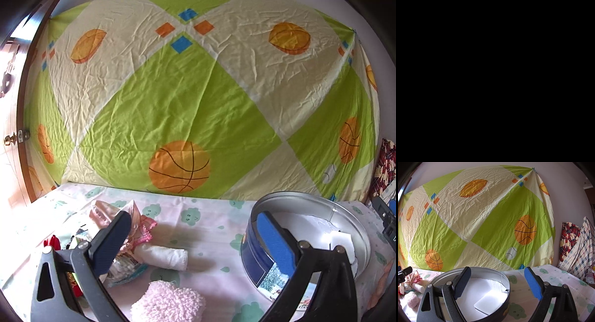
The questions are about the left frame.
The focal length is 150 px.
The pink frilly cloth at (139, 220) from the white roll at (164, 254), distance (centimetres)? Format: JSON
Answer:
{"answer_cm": 7.5}
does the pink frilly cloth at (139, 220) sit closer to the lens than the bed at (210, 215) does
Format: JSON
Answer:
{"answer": true}
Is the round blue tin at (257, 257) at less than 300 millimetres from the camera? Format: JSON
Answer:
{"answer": true}
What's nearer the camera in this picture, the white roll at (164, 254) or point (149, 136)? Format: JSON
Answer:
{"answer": "white roll at (164, 254)"}
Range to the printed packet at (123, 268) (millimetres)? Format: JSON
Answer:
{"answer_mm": 148}
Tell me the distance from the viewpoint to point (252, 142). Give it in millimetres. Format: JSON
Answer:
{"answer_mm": 320}
